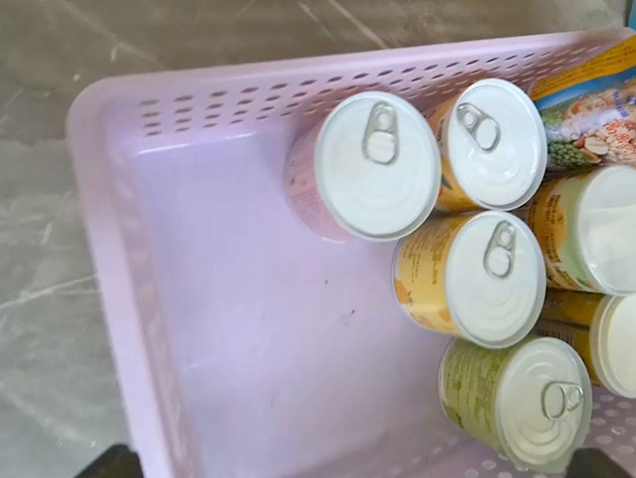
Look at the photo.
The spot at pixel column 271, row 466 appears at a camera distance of 28 cm.
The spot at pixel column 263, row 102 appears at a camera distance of 23 cm.
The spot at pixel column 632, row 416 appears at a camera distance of 30 cm.
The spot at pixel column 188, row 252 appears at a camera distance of 26 cm.
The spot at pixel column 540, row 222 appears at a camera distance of 28 cm.
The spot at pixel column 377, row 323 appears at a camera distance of 30 cm.
